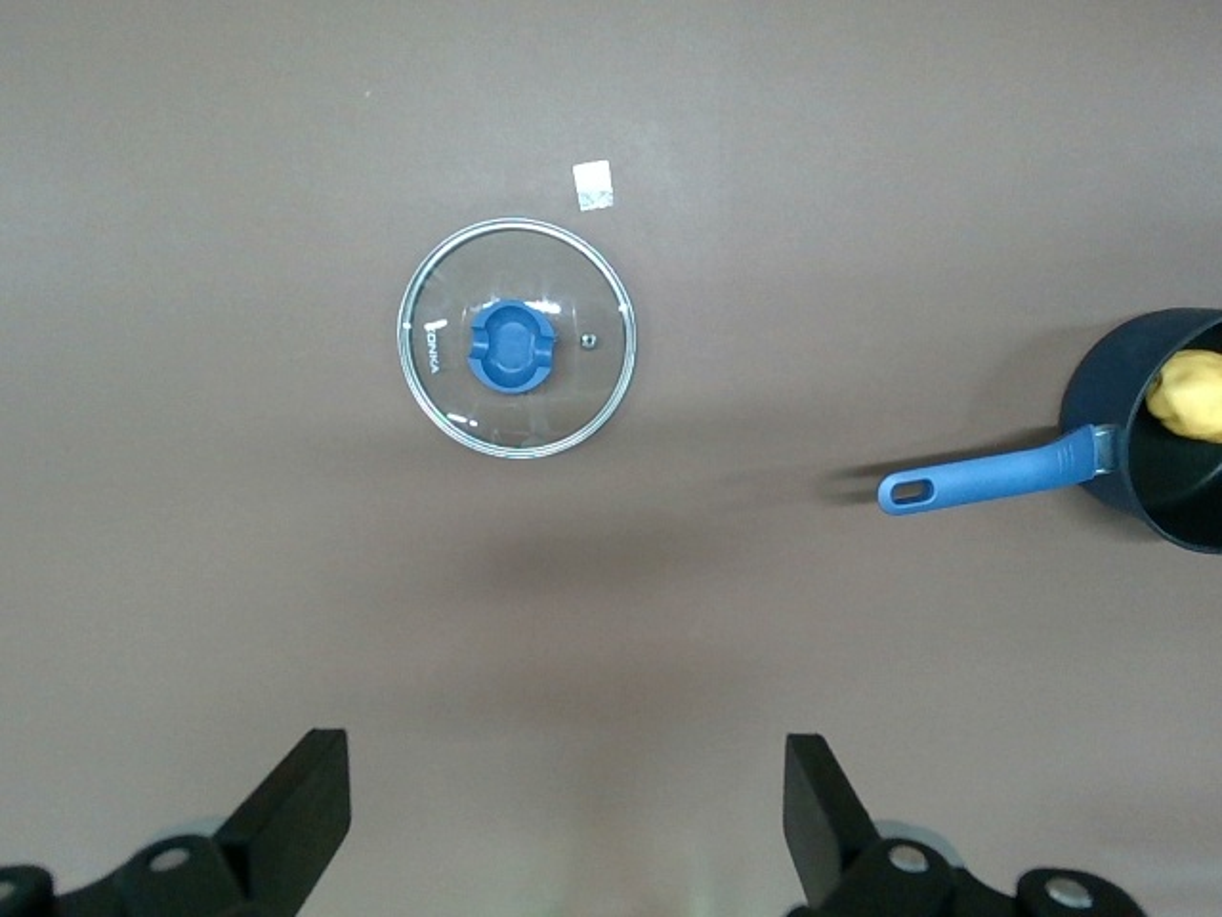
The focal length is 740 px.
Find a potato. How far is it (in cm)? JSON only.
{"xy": [1188, 396], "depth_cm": 51.3}
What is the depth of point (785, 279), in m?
0.531
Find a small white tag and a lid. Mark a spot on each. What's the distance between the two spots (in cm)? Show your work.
Small white tag: at (594, 184), depth: about 51.1 cm
Lid: at (516, 339), depth: about 49.7 cm
Difference in the image plane: about 12.1 cm
Depth difference = 51.1 - 49.7 = 1.4 cm
Total distance = sqrt(difference in the image plane^2 + depth difference^2) = sqrt(12.1^2 + 1.4^2) = 12.2 cm
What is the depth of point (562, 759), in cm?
62.5
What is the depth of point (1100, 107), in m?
0.508
